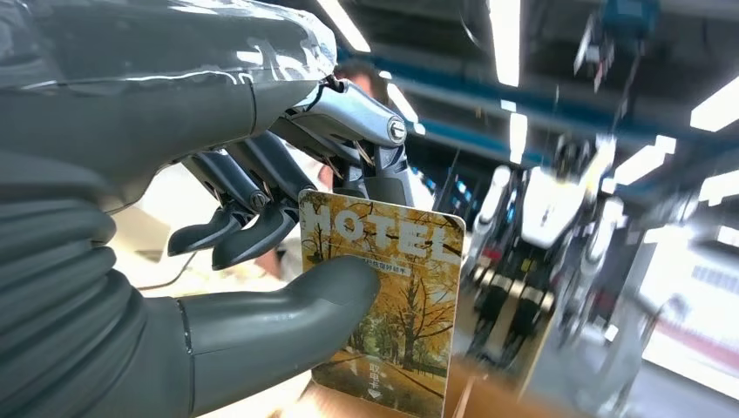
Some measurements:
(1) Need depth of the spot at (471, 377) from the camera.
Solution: 0.234 m.
